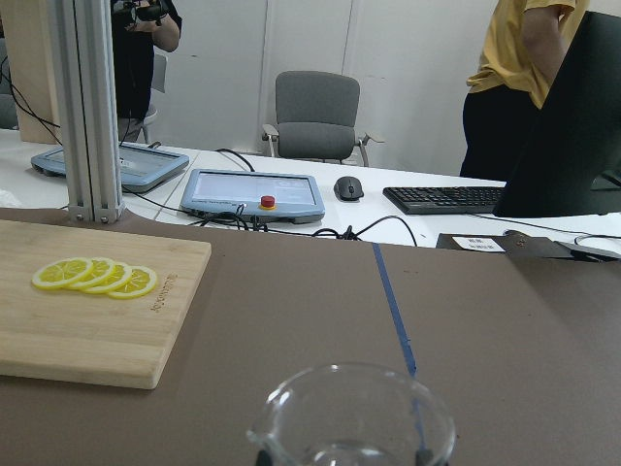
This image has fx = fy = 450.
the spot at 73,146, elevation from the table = 10.5 cm.
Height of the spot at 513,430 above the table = 0.0 cm.
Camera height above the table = 31.4 cm.
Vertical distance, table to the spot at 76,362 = 1.8 cm.
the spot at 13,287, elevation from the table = 1.5 cm.
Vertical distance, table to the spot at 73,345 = 1.7 cm.
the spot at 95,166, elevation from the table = 8.3 cm.
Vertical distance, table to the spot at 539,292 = 0.0 cm.
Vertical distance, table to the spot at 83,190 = 4.7 cm.
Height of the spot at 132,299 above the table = 1.6 cm.
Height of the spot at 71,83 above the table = 18.4 cm.
